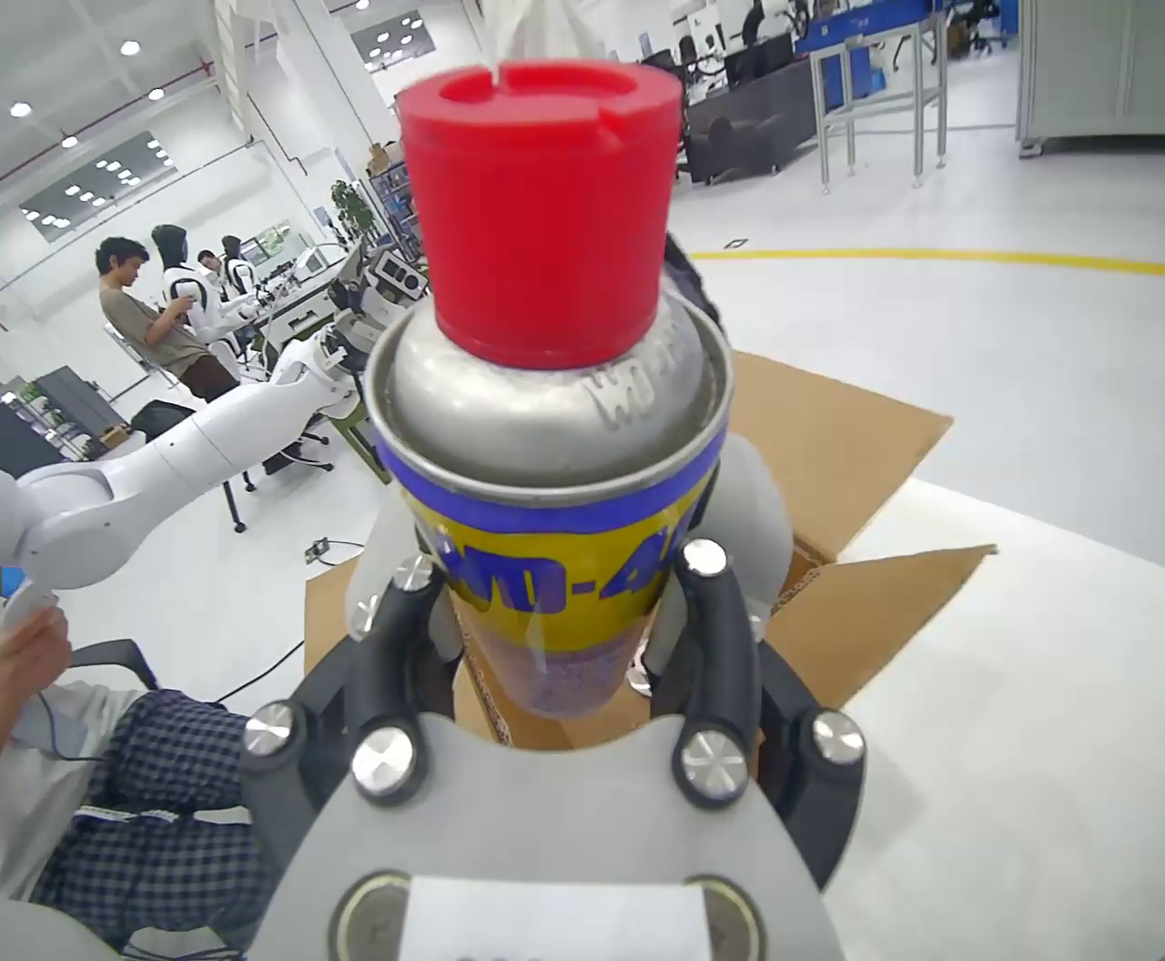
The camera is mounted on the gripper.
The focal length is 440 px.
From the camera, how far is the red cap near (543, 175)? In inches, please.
about 1.8 in
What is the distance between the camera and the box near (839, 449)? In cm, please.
about 29.3 cm
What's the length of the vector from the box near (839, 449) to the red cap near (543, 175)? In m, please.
about 0.312 m
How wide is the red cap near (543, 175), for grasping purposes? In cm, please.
about 3.3 cm
